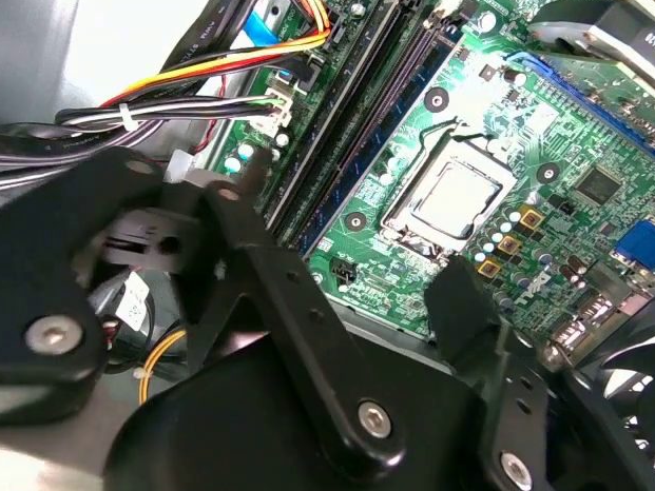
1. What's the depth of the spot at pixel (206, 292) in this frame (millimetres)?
102 millimetres
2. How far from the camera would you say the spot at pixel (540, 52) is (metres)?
0.171 metres
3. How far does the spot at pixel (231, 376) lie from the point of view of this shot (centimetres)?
6.8 centimetres
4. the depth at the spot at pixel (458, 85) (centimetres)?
19.6 centimetres
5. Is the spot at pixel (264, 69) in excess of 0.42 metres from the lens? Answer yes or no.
No
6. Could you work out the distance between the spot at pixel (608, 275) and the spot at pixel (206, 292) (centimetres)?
24.8 centimetres
